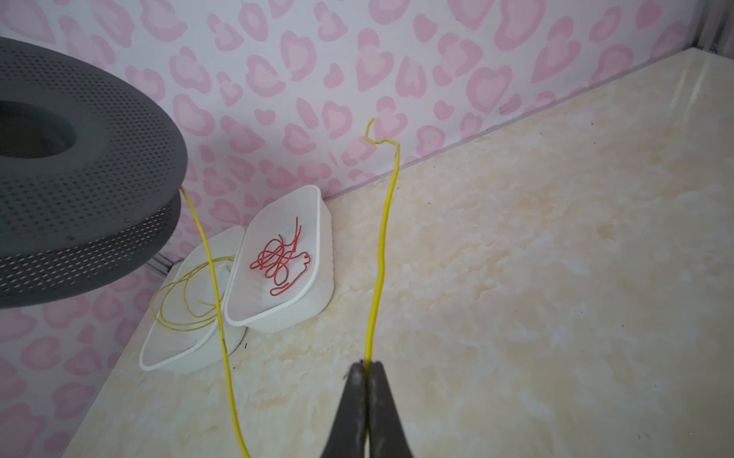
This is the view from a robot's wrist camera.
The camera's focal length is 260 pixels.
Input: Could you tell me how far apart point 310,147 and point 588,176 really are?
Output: About 44.4 cm
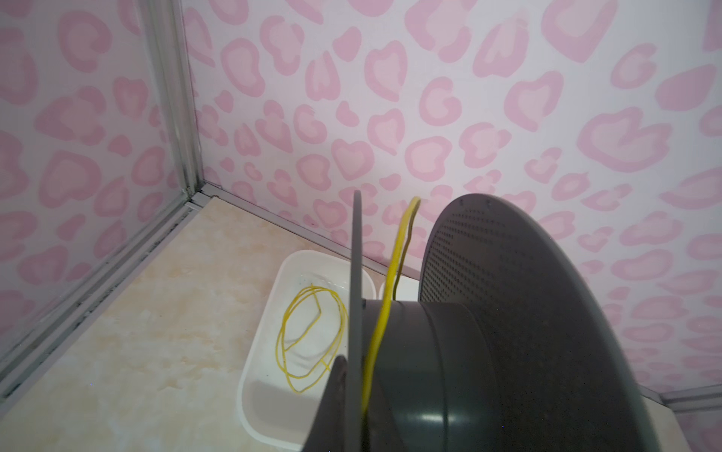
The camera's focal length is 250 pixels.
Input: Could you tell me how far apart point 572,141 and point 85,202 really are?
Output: About 66.8 cm
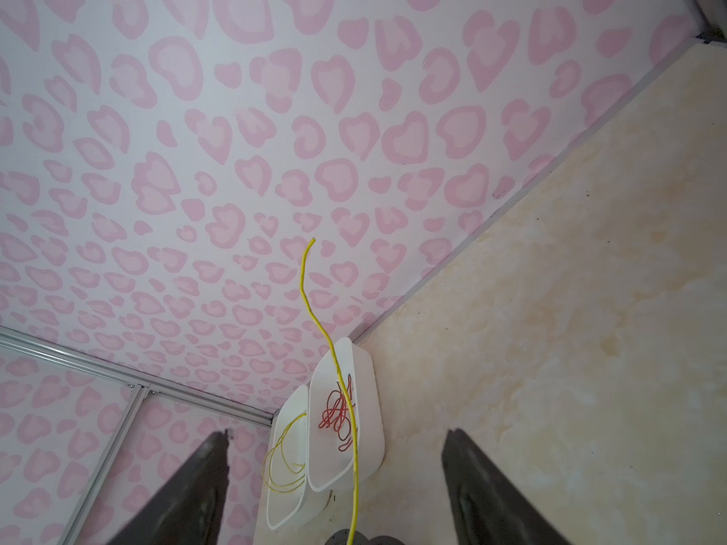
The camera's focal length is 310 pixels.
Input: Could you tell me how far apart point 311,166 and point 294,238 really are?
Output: About 14.0 cm
